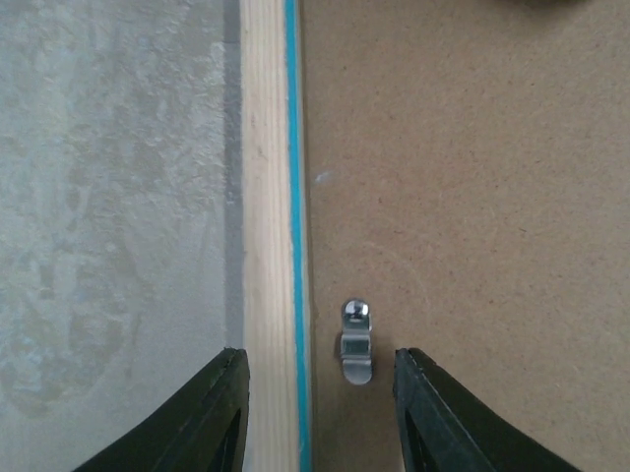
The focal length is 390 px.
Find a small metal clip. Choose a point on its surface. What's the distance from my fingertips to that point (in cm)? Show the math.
Where the fingertips would meet: pixel (321, 373), depth ≈ 9.5 cm
Small metal clip: pixel (355, 312), depth ≈ 10.5 cm
Ahead = object depth − fingertip depth = 10.5 − 9.5 = 1.0 cm
Right of the fingertips ≈ 0.9 cm
Down from the fingertips ≈ -1.3 cm
Total distance = √(ahead² + right² + down²) = √(1.0² + 0.9² + (-1.3)²) = 1.9 cm
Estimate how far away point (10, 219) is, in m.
0.162
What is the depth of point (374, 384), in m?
0.103
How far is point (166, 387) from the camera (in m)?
0.133
